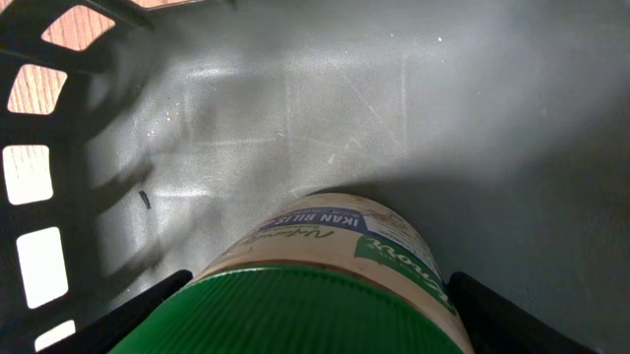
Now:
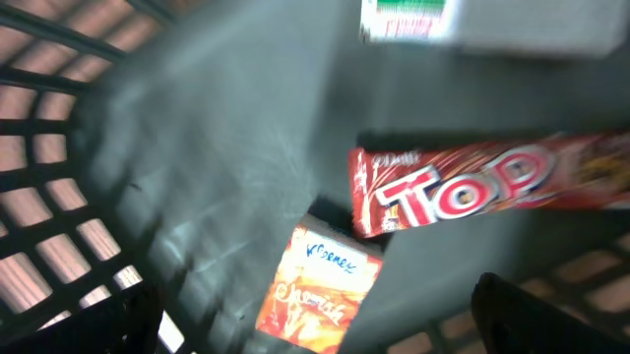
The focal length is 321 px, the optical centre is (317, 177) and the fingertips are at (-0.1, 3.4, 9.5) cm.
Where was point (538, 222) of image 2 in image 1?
out of view
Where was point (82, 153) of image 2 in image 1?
[88, 111]
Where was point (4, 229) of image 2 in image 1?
out of view
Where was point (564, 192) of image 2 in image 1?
out of view
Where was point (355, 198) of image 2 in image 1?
out of view
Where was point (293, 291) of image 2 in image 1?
out of view
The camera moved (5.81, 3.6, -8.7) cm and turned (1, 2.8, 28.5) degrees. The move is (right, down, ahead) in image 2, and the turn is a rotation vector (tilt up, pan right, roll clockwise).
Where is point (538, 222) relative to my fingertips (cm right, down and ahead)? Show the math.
In image 1: out of view, so can't triangulate
Depth ≈ 19.3 cm
Right of the camera ≈ 13.5 cm
Down from the camera ≈ 2.7 cm
Offset = (right, down, depth) - fingertips = (13.5, 2.7, 19.3) - (-0.1, 3.4, 9.5) = (13.6, -0.7, 9.8) cm
Between the fingers? no
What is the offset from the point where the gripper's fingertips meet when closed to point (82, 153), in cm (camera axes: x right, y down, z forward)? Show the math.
In image 1: (88, 111)
Lens distortion: small
Without the rotation = (88, 111) rotated by (-1, -2.8, -28.5) degrees = (61, 240)
Disparity in y = 240 - 153 = 87 px
Pixels from centre = 240 - 177 = 63 px
Depth = (focal length * move down - pixels from centre * move ahead) / disparity = (321 * 3.6 - 63 * (-8.7)) / 87 = (1155.6 - (-548.1)) / 87 = 1703.7 / 87 = 19.6 cm
Right of the camera ≈ -14.5 cm
Down from the camera ≈ -1.5 cm
Offset = (right, down, depth) - fingertips = (-14.5, -1.5, 19.6) - (-0.1, 3.4, 9.5) = (-14.4, -4.9, 10.1) cm
Between the fingers? no
